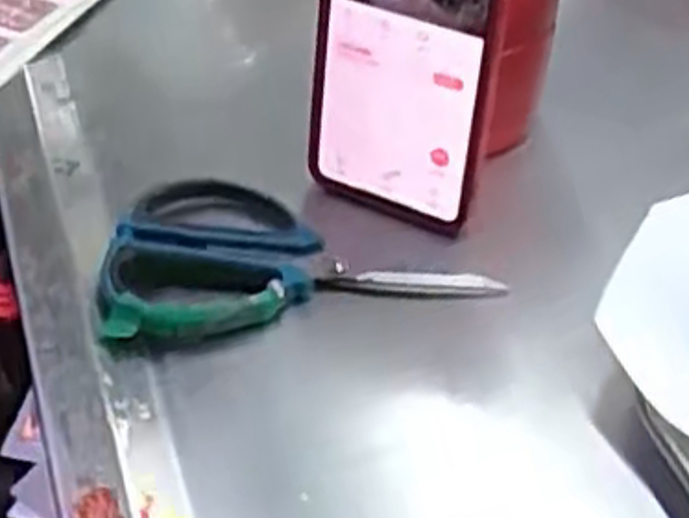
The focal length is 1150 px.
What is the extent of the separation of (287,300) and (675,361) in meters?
0.159

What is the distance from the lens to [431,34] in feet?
1.556

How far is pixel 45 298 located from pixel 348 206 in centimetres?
14.1

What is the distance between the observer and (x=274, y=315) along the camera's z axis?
48.1 centimetres

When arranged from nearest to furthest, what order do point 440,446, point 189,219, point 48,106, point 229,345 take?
1. point 440,446
2. point 229,345
3. point 189,219
4. point 48,106

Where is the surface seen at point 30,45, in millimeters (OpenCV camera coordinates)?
(-168, -114, 618)

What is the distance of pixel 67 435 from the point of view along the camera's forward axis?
441mm

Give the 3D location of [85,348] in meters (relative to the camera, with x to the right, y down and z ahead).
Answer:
(-0.102, 0.035, 0.462)

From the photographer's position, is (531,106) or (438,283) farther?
(531,106)

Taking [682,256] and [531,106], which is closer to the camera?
[682,256]

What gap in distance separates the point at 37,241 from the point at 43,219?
14 millimetres

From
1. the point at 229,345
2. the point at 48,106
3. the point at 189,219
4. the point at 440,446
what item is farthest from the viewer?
the point at 48,106

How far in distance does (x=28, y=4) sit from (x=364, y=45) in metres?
0.247

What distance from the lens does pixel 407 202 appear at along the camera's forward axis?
20.50 inches

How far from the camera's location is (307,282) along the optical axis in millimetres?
491

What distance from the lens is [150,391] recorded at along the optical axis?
0.457 meters

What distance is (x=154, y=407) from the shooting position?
454 mm

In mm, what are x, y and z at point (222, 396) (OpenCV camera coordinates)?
(-47, 53, 456)

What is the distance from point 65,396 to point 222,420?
6.1cm

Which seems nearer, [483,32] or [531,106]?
[483,32]

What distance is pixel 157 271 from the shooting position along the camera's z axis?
19.44 inches

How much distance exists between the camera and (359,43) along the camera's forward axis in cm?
49.1

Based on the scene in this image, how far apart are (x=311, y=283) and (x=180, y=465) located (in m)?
0.098
